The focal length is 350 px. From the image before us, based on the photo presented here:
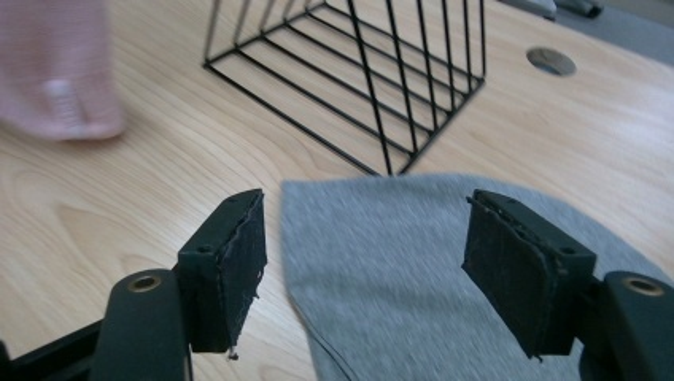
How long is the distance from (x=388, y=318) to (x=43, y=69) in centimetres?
24.0

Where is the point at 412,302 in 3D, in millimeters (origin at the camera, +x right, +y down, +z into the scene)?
(42, 60, 187)

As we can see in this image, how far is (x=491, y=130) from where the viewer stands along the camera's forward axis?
0.913 feet

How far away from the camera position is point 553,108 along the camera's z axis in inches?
11.91

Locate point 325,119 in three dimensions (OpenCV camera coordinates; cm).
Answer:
(-0.8, -5.5, 26.7)

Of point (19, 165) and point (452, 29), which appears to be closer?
point (19, 165)

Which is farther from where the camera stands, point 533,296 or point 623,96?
point 623,96

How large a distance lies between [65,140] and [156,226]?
99mm

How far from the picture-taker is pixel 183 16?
1.088 ft

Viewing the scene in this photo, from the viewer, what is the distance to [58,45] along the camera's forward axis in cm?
19.2

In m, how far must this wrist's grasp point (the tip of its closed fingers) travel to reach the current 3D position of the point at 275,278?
0.098

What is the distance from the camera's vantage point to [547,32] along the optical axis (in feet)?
1.255

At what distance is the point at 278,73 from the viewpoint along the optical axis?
0.294 m

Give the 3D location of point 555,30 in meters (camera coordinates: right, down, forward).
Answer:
(0.248, -0.181, 0.386)

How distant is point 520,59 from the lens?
344 millimetres

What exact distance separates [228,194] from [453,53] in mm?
259

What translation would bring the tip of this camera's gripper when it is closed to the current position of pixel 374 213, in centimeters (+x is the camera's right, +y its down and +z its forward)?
(1.5, 0.6, 10.5)

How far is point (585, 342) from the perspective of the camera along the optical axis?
6.7 cm

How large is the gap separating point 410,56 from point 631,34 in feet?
6.453

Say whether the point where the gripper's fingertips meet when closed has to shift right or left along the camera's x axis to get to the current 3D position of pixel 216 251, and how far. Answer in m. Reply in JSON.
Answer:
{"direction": "left", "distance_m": 0.032}

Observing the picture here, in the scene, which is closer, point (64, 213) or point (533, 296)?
point (533, 296)

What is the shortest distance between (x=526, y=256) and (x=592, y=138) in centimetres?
27.7

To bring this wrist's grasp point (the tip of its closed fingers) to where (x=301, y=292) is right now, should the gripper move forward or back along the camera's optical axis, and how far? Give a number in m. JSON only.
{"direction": "forward", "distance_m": 0.070}

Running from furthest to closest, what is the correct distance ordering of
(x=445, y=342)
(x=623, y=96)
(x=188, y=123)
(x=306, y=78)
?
(x=623, y=96) > (x=306, y=78) > (x=188, y=123) > (x=445, y=342)

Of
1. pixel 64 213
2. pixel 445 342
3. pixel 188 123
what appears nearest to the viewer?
pixel 445 342

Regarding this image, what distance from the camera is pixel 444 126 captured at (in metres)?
0.273

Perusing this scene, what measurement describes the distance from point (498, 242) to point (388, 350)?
11.0cm
